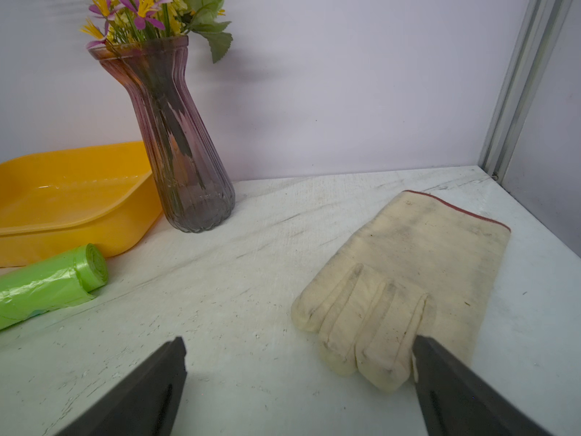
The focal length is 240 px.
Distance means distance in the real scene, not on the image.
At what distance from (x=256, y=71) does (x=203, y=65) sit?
3.48 inches

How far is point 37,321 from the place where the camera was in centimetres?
26.7

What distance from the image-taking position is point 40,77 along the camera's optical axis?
434 millimetres

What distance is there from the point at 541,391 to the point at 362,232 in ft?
0.600

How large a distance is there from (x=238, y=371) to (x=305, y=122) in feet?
1.229

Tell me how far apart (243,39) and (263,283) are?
1.152ft

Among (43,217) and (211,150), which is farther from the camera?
(43,217)

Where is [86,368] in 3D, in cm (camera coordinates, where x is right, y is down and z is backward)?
(-18.0, 12.4, -22.2)

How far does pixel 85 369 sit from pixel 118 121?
405 millimetres

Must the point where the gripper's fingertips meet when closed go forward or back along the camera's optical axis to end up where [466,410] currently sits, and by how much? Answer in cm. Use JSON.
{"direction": "back", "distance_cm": 2.6}

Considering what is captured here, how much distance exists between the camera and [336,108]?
428mm

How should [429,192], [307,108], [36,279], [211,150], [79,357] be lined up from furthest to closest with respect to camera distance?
1. [307,108]
2. [429,192]
3. [211,150]
4. [36,279]
5. [79,357]

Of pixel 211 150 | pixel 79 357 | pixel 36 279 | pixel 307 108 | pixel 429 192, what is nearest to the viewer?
pixel 79 357

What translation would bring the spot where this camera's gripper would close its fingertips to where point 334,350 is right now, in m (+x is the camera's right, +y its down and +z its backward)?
(0.032, 0.048, -0.098)

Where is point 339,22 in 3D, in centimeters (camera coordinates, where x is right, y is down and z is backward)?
(7.6, -27.9, -36.7)

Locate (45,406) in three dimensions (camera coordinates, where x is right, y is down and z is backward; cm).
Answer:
(-19.5, 14.0, -20.2)

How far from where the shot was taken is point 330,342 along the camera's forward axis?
0.199 meters

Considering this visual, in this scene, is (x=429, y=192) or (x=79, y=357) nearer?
(x=79, y=357)

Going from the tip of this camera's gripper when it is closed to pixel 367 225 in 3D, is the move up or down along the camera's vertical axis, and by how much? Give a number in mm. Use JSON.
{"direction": "up", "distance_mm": 40}

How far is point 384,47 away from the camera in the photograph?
37.8 centimetres

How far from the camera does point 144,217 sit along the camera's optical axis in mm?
346

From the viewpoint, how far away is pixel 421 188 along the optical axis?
38.5 cm

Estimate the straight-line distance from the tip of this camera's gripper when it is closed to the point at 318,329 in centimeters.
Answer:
12.9

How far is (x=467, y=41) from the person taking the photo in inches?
14.45

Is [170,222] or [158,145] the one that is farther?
[170,222]

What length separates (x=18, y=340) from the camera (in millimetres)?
251

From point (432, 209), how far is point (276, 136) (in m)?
0.288
